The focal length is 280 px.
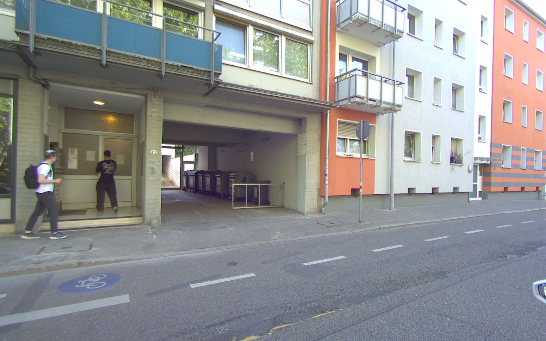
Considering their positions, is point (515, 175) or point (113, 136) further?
point (515, 175)

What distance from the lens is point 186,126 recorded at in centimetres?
1296

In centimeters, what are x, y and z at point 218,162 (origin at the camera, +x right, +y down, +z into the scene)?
(-376, -65, 1856)

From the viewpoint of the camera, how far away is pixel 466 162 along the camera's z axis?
15.5m

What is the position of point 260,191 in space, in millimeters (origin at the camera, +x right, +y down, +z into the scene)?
(-638, 781, 12238)

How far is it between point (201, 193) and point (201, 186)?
0.76 meters

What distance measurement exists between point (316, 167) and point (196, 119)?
450cm

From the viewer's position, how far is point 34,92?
6268 mm

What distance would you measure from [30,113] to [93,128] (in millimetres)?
2746

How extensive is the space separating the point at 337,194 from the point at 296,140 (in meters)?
2.57

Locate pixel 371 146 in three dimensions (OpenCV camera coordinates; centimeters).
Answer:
(403, -103, 1169)

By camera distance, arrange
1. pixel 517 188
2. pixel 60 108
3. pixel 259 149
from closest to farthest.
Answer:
pixel 60 108 < pixel 259 149 < pixel 517 188

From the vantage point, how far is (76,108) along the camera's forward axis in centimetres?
870

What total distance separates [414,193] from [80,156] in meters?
13.6

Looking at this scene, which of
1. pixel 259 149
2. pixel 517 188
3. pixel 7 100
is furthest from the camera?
pixel 517 188

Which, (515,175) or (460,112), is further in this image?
(515,175)

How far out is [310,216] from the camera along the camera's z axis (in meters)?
9.55

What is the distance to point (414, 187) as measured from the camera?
43.0ft

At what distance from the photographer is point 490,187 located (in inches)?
667

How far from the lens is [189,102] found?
27.7 feet

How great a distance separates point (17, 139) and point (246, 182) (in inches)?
334

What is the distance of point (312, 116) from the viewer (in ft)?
33.5

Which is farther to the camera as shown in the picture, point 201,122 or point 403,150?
point 403,150
